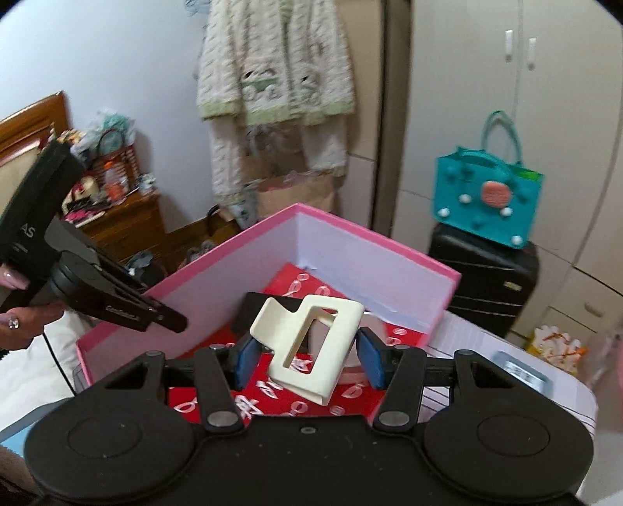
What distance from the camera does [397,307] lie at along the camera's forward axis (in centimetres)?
31.6

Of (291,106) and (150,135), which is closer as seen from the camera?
(291,106)

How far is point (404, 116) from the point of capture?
0.921 m

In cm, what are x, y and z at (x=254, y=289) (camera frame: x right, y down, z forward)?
(-6.4, 2.6, 34.9)

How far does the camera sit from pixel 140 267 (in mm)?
956

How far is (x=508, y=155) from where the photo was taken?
67.5 cm

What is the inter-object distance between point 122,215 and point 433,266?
109.8 centimetres

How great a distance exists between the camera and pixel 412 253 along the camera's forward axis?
274 mm

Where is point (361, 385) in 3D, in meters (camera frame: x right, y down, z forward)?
(0.050, 0.110, 0.253)

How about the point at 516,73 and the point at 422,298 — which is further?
the point at 516,73

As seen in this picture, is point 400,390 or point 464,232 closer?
point 400,390

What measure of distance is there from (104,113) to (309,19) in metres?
0.936

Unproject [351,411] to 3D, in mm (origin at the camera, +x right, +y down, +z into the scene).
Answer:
(38, 126, 233)

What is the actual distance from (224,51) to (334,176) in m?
0.735

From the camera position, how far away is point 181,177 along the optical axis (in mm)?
1396

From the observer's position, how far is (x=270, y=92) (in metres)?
0.815

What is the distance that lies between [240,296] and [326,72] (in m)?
0.936

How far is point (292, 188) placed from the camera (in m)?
1.107

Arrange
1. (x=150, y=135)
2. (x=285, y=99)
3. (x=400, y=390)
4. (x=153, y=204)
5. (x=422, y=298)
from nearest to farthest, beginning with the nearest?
(x=400, y=390) → (x=422, y=298) → (x=285, y=99) → (x=153, y=204) → (x=150, y=135)

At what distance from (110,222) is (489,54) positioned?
141.1 centimetres

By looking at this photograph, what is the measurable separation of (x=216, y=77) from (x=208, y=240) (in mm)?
1051

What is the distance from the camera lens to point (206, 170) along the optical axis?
1.483 meters

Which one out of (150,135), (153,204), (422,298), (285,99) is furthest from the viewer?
(150,135)
